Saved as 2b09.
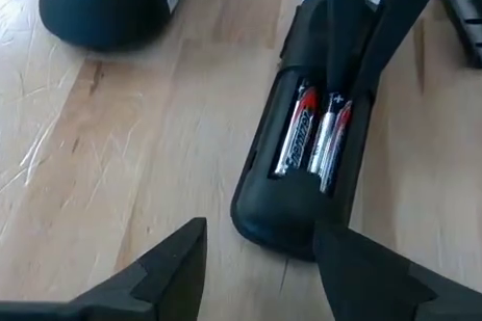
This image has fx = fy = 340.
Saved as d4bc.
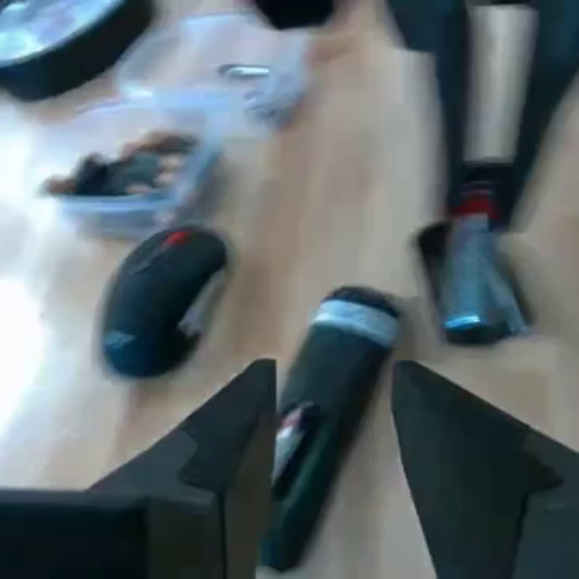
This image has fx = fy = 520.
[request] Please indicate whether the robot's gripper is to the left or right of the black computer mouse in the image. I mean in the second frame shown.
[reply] right
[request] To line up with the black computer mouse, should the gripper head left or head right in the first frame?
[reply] left
